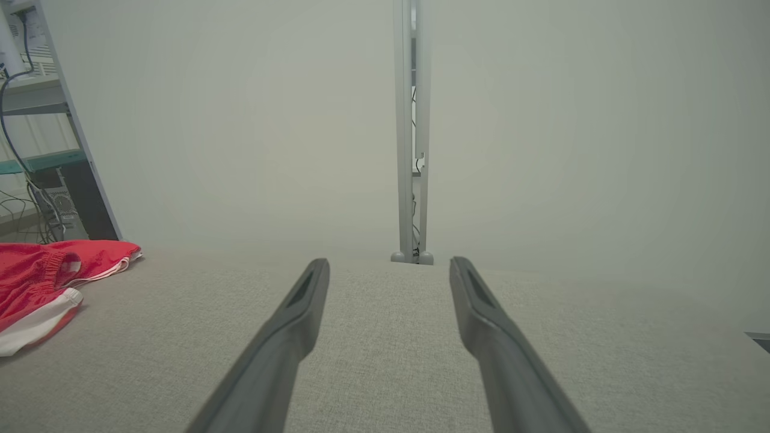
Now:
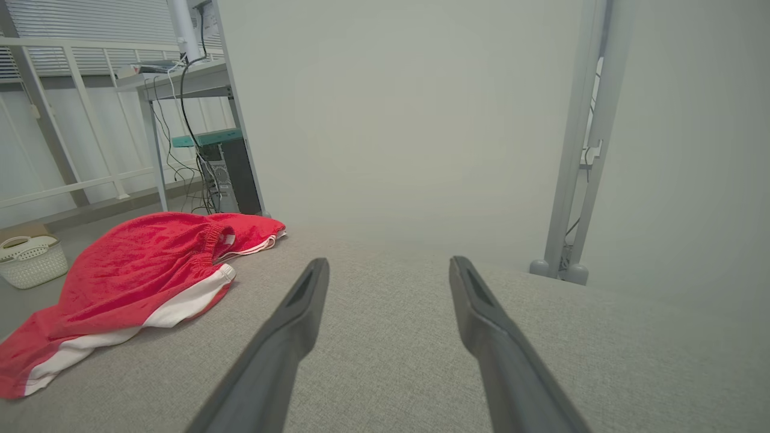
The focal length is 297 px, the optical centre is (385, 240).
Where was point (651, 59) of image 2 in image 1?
[446, 91]
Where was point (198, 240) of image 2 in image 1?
[35, 269]
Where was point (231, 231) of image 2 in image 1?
[75, 257]
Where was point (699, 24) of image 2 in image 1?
[473, 66]
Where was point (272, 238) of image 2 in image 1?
[125, 260]
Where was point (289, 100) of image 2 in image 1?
[141, 118]
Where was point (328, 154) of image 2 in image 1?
[192, 173]
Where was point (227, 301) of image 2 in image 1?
[75, 323]
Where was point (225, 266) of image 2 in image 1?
[69, 289]
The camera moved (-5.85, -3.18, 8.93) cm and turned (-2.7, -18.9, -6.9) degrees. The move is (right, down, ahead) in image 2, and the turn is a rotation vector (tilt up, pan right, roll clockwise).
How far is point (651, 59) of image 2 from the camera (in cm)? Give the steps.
Same point in image 1: (446, 91)
Lens distortion: too large to triangulate
Depth by eye ≈ 46.4 cm
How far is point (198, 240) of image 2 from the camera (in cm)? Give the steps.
Same point in image 1: (35, 269)
Lens distortion: too large to triangulate
Depth by eye ≈ 41.9 cm
